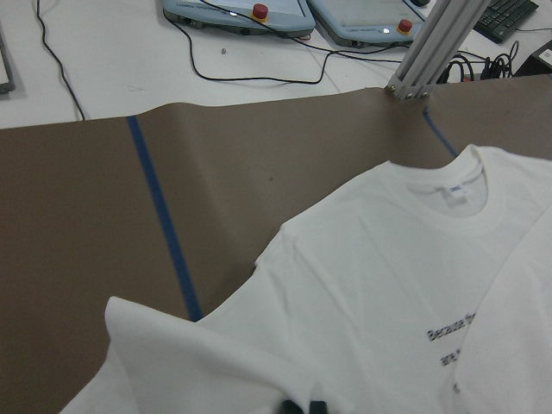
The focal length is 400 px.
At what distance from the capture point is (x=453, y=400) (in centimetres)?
33.5

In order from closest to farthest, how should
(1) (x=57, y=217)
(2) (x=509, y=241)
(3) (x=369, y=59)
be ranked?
(1) (x=57, y=217), (2) (x=509, y=241), (3) (x=369, y=59)

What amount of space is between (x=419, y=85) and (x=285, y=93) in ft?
0.77

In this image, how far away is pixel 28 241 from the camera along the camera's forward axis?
1.060 feet

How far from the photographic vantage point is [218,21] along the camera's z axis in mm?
748

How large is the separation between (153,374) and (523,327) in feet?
1.19

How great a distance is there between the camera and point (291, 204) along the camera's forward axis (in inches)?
16.52

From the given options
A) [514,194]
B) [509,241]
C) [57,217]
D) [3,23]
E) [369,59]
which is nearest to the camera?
[57,217]

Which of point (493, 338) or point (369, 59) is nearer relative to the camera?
point (493, 338)

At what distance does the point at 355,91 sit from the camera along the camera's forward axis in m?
0.57

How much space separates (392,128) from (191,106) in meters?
0.27

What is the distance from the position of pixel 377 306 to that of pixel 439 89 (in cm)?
42.4

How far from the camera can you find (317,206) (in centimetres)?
42.5

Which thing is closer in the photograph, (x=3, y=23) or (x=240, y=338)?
(x=240, y=338)

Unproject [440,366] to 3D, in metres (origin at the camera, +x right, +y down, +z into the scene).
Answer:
(0.144, 0.138, 0.352)

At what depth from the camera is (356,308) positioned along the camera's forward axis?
1.196 feet

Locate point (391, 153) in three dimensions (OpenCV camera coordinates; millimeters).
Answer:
(147, -72, 514)

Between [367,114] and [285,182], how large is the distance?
0.19 metres

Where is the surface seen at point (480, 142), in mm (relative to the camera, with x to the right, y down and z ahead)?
(297, -97, 583)

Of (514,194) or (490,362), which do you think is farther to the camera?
(514,194)

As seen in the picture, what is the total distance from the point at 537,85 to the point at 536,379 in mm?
594

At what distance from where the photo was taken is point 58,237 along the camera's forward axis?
332mm

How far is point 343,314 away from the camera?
14.07 inches
